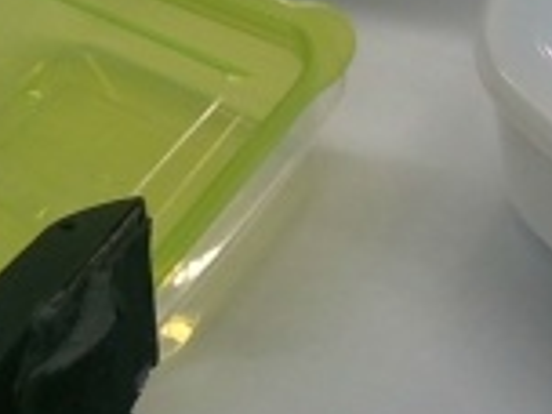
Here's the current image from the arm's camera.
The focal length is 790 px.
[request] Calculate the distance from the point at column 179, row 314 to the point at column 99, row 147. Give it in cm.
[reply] 5.4 centimetres
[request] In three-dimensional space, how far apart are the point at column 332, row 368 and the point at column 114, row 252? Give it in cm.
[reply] 13.2 centimetres
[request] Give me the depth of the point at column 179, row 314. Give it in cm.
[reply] 22.8 centimetres
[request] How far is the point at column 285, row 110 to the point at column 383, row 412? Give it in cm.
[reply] 8.1 centimetres
